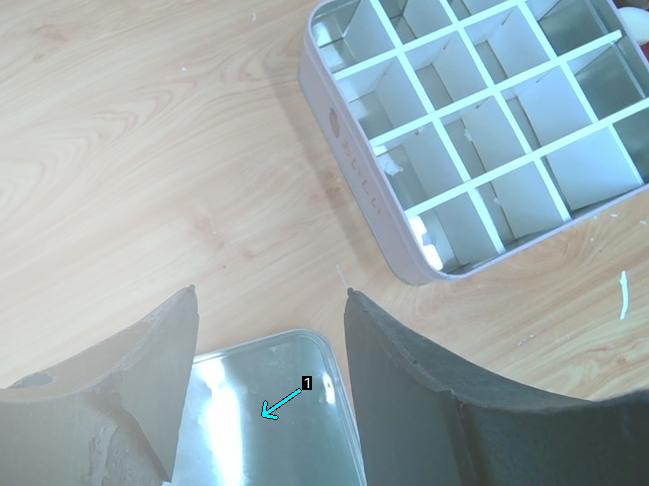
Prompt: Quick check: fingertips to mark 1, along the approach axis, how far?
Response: 0.010m

